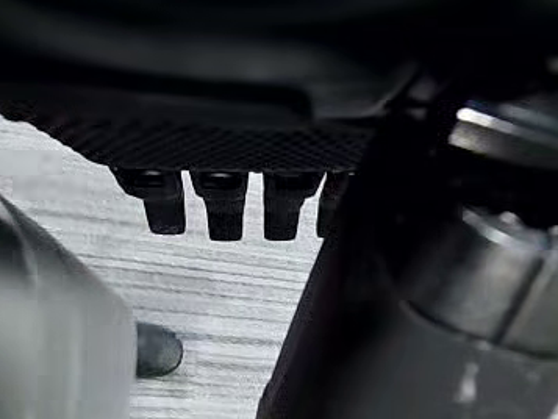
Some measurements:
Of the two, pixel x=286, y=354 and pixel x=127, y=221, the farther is pixel x=127, y=221.
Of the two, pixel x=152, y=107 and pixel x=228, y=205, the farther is pixel x=228, y=205.
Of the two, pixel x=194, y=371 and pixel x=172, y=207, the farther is pixel x=194, y=371.
